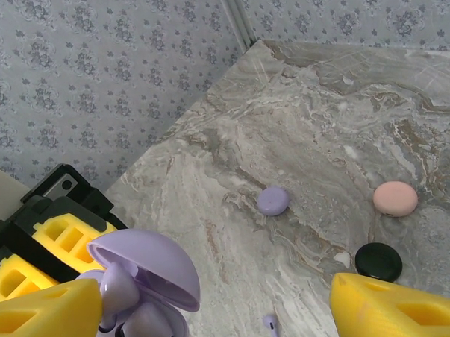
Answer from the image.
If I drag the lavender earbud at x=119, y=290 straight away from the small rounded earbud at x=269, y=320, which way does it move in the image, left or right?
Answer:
left
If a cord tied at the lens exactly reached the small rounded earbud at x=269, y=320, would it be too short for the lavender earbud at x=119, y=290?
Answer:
no
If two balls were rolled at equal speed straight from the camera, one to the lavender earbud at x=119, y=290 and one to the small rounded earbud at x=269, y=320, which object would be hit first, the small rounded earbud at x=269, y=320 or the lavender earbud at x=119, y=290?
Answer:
the lavender earbud
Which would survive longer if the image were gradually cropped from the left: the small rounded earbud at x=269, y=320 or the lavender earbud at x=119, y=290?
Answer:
the small rounded earbud
